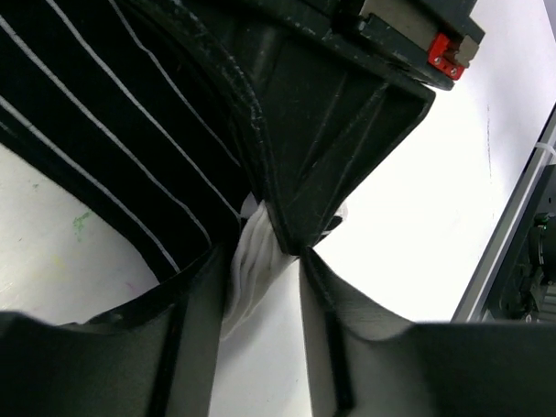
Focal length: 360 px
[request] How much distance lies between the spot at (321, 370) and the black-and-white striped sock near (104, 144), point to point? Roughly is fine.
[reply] 107 millimeters.
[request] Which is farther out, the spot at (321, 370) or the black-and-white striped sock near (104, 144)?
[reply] The black-and-white striped sock near (104, 144).
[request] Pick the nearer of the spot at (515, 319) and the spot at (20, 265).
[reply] The spot at (20, 265).
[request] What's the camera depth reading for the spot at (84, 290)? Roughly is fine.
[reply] 127 millimeters.
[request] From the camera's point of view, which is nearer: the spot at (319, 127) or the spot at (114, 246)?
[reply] The spot at (319, 127).
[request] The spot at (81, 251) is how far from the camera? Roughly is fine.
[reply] 127 millimeters.
